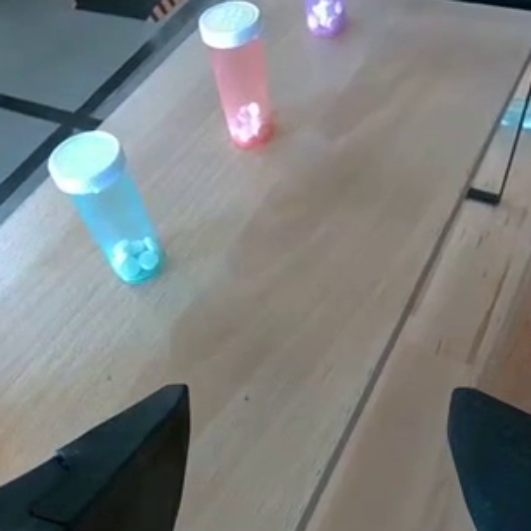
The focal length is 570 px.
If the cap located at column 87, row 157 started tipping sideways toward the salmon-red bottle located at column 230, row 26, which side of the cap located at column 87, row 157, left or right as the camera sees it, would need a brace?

right

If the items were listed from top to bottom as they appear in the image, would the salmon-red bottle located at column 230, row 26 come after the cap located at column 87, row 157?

no

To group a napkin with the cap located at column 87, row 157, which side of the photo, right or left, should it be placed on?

left

